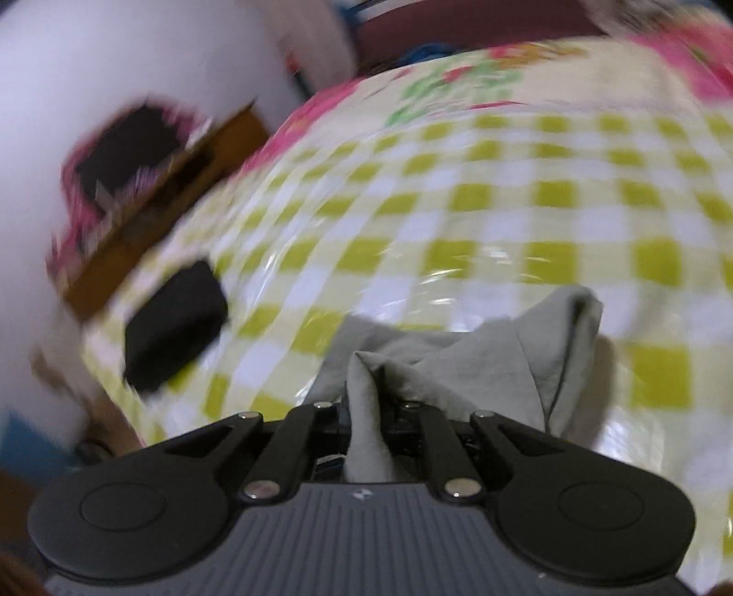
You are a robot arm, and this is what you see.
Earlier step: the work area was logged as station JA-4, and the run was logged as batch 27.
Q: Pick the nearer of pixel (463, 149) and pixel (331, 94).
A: pixel (463, 149)
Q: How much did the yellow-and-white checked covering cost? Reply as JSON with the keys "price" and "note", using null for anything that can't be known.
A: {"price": null, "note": "The photo does not show what the checked covering cost."}
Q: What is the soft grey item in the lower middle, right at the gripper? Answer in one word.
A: Cloth
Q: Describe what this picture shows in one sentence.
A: A black gripper is at a piece of grey cloth on a yellow-and-white checked covering, with a floral-patterned covering and some furniture blurred in the background.
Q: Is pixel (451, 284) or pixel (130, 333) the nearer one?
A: pixel (451, 284)
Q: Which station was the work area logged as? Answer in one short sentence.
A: The work area was logged as station JA-4.
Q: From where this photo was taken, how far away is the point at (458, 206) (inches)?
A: approximately 15.2 inches
